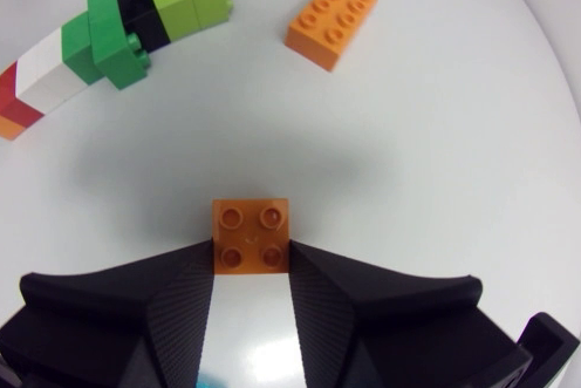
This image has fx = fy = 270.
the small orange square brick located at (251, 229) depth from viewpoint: 4.3 in
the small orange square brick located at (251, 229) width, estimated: 1.3 in
